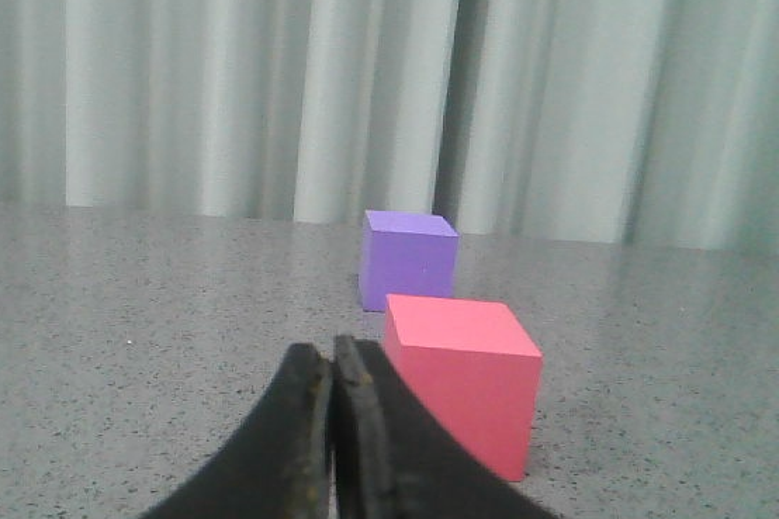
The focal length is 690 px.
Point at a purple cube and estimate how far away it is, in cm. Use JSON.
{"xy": [407, 260], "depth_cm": 47.8}
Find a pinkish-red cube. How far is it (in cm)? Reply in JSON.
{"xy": [468, 377], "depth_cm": 29.1}
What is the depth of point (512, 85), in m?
0.712
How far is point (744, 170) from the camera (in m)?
0.757
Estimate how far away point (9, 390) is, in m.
0.343
